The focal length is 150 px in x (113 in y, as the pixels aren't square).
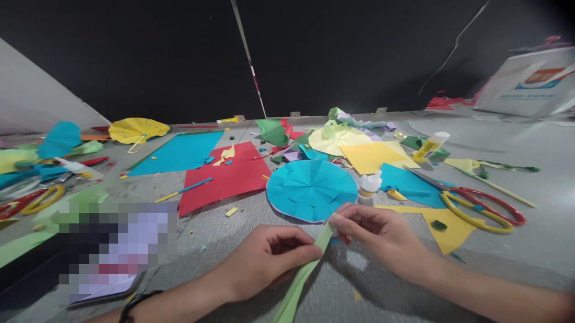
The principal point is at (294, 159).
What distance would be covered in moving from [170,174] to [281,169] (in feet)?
1.080

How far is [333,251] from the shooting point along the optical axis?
0.223 meters

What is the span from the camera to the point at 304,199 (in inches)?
11.79

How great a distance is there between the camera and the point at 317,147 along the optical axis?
1.534ft

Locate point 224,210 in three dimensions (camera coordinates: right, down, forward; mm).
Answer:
(-144, 139, 298)

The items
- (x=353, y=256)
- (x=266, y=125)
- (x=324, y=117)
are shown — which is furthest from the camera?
(x=324, y=117)

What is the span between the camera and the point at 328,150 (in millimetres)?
447

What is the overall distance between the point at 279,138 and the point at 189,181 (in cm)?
32.9

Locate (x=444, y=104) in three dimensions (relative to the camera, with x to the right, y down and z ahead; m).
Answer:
(0.822, -0.404, 0.798)

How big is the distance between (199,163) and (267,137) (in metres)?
0.248

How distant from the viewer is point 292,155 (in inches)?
16.91

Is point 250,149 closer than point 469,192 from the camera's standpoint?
No

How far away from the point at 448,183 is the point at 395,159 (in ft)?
0.407

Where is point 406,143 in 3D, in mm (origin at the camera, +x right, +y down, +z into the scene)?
(368, -73, 479)

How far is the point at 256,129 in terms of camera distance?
63.3 centimetres

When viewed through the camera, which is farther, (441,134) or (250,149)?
(250,149)

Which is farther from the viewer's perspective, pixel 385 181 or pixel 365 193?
pixel 385 181

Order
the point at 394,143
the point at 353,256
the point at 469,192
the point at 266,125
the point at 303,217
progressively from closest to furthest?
the point at 353,256 < the point at 303,217 < the point at 469,192 < the point at 394,143 < the point at 266,125

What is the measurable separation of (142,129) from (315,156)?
2.595 ft

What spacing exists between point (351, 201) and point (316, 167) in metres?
0.128

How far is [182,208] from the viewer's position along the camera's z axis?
0.305 meters

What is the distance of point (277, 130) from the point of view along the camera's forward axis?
22.94 inches

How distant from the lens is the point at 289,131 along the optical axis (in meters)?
0.538
